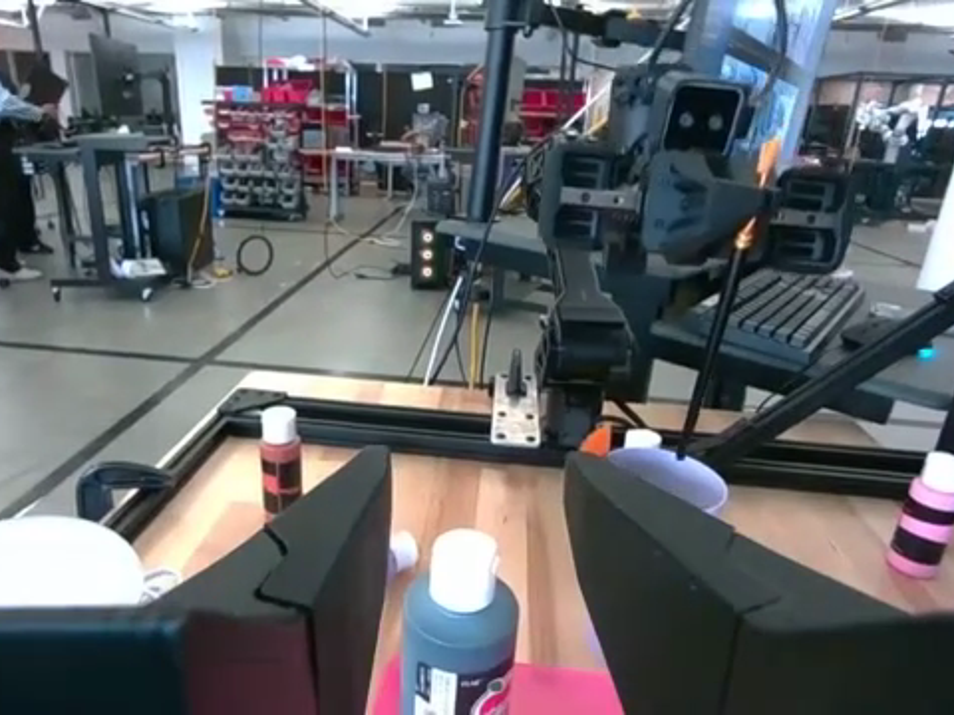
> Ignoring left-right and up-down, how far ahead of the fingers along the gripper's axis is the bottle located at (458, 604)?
4.4 in ahead.
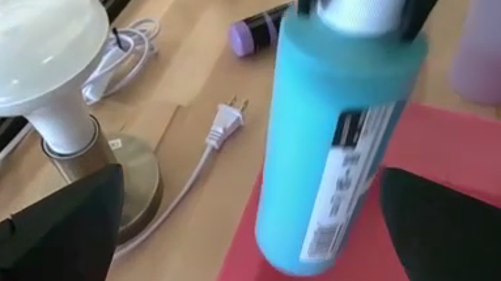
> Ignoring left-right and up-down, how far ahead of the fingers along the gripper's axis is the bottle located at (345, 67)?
1.0 in ahead.
